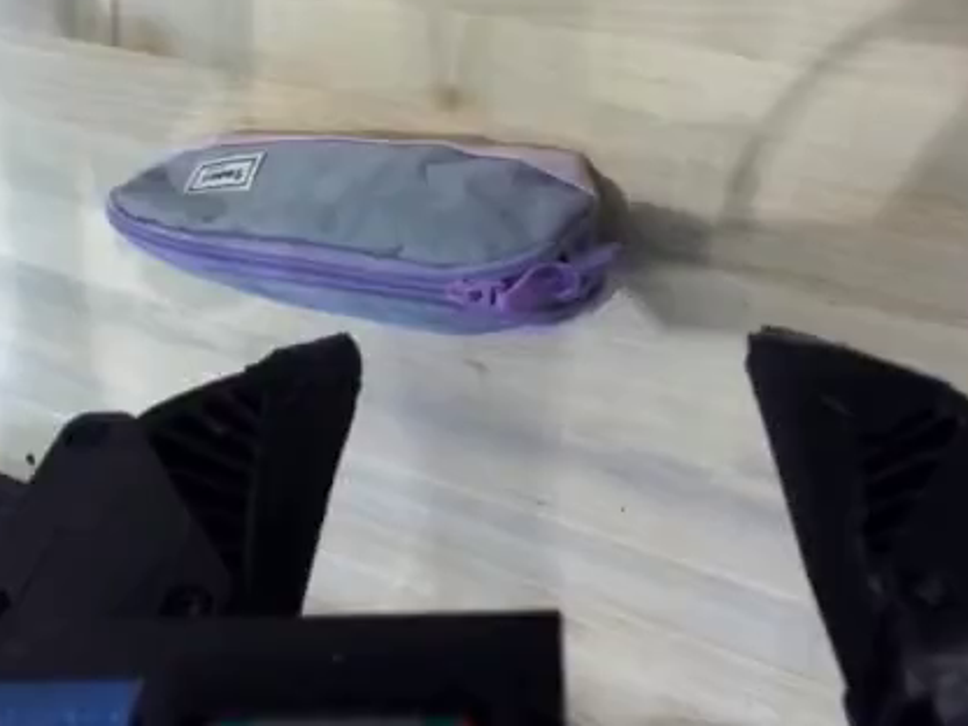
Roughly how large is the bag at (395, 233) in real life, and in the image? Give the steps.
Actual span ≈ 22.3 cm
Opposite edges: (112, 224), (616, 241)
Span in the image = √((616 − 112)² + (241 − 224)²) = 504 px
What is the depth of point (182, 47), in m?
0.443
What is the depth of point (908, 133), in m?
0.336
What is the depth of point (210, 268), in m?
0.354
